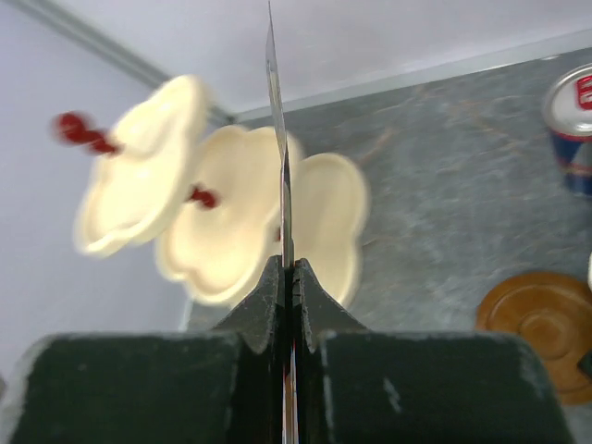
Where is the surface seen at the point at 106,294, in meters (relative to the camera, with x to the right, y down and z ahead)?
(-0.319, 0.121, 0.612)

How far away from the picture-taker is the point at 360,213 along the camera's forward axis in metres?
0.469

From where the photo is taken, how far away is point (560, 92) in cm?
24.5

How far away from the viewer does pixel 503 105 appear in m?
0.400

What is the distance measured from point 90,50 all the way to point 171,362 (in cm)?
69.6

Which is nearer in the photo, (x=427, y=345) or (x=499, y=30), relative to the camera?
(x=427, y=345)

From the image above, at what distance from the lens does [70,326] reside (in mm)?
574

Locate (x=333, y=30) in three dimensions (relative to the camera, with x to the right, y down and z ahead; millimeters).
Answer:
(51, -251, 470)

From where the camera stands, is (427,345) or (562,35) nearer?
(427,345)

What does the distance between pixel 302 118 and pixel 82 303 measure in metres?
0.474

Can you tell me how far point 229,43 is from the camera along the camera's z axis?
0.544 metres

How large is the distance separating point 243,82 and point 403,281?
1.453 feet

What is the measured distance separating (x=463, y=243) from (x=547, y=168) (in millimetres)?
107

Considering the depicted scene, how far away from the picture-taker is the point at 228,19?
49.4cm

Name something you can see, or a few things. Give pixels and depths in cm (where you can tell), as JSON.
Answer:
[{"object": "drink can", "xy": [573, 129], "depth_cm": 23.5}, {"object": "thin blade", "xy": [277, 111]}]

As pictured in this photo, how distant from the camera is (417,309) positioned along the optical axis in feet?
1.310

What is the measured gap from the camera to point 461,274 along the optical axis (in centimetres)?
38.0

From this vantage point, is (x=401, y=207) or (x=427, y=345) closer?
(x=427, y=345)
